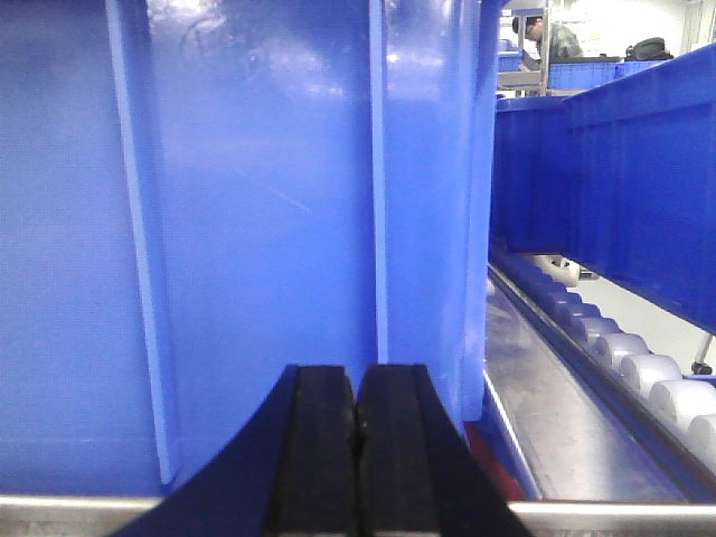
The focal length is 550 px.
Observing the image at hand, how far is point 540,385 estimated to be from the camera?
274 mm

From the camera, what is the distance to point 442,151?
0.178 m

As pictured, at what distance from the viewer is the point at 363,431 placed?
0.087 metres

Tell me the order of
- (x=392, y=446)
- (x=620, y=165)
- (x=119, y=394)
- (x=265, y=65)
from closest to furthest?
1. (x=392, y=446)
2. (x=265, y=65)
3. (x=119, y=394)
4. (x=620, y=165)

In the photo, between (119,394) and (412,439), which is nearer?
(412,439)

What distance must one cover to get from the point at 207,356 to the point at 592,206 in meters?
0.418

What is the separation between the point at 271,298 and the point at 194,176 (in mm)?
47

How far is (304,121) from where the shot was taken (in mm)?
169

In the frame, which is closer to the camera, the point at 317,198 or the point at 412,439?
the point at 412,439

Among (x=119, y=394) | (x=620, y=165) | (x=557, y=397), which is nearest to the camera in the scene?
(x=119, y=394)

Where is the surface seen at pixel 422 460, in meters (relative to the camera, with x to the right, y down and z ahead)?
(0.011, 0.031, 0.079)

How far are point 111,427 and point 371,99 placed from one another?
0.148 m

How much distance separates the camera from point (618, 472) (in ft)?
0.709

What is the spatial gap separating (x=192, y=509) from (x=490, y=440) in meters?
0.194

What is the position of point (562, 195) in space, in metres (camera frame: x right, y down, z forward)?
(0.225, -0.050, 0.574)

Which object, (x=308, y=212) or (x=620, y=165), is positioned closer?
(x=308, y=212)

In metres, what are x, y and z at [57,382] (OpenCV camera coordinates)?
(-0.101, 0.049, 0.195)

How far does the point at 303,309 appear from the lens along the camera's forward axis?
18.7cm

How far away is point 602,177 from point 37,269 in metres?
0.441

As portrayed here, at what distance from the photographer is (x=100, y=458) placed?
0.203m

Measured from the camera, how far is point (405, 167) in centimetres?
17.5

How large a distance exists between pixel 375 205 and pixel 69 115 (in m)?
0.098

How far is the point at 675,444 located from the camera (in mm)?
246
